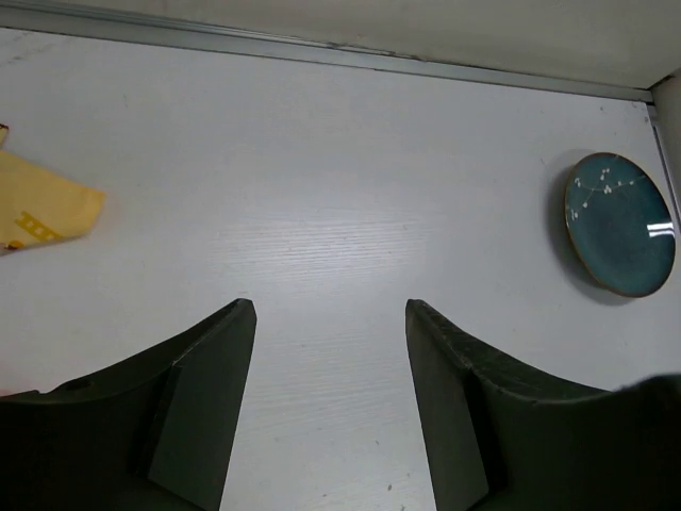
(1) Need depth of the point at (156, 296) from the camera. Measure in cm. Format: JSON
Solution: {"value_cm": 39.1}
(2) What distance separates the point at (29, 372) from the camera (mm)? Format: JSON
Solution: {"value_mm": 347}
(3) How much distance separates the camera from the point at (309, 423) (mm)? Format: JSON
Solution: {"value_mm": 415}
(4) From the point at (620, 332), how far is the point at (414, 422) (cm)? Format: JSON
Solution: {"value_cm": 35.0}
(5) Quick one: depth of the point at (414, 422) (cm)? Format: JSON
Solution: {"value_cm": 45.2}
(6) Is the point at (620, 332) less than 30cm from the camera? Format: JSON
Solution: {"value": false}
